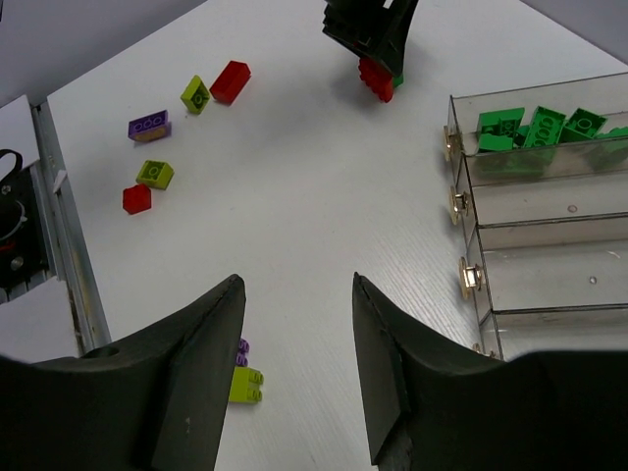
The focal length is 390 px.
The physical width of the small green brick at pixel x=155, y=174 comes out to 0.044 meters.
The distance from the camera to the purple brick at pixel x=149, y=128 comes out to 0.570 meters.
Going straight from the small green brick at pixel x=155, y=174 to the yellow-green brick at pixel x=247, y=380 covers 0.318 meters.
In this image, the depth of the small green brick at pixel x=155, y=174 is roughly 0.530 meters.
